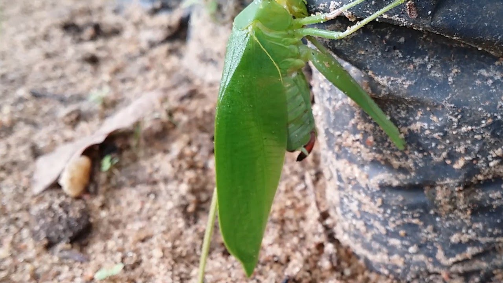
Operator: depth check: the small white pebble at (75, 175) vs point (284, 38), which is farther
Tell me briefly.
Robot: The small white pebble at (75, 175) is further.
Operator: Estimate depth: the dry brown leaf. (in m) Tell me briefly.
Robot: I'd say 0.206 m.
Operator: I need to know which of point (344, 82) and point (177, 233) is farther from the camera. Tell me briefly.
Robot: Probably point (177, 233).
Operator: Along the viewing direction, how far away is point (14, 138)? (in m) Tell me briefly.
Robot: It's about 0.215 m away.
